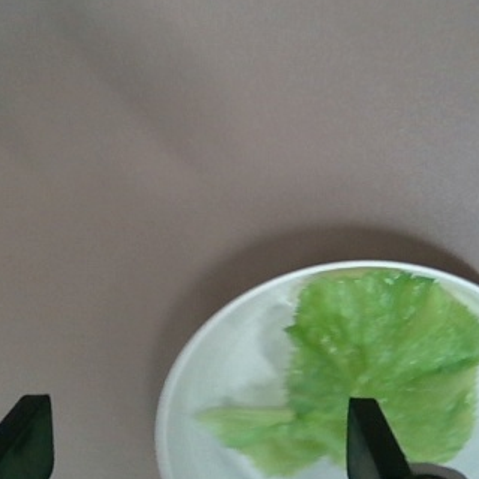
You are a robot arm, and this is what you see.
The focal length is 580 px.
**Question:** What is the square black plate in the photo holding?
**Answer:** The plate is actually round and white, and it holds a leaf of lettuce.

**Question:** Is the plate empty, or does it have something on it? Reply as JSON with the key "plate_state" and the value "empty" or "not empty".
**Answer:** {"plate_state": "not empty"}

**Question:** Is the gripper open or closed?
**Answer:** The gripper is open, with its two dark fingers spread wide apart.

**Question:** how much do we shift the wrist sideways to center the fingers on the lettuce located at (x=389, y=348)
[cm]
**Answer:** right: 9.2 centimeters

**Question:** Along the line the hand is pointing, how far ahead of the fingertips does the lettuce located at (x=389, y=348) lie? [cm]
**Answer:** 14.1 centimeters

